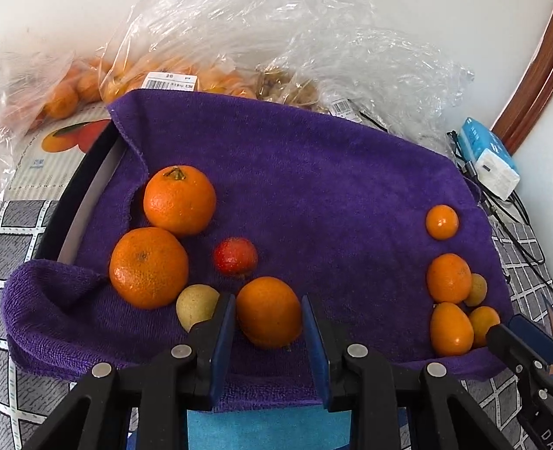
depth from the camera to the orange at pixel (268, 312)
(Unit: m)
Around 0.114 m.
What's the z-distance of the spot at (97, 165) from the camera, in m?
Depth: 0.147 m.
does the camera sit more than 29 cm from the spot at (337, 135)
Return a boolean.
False
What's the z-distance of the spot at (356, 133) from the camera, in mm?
That's 225 mm.
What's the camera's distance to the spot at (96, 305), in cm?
The depth is 11.3 cm.
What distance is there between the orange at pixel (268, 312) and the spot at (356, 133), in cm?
Straight line: 18.1 cm.
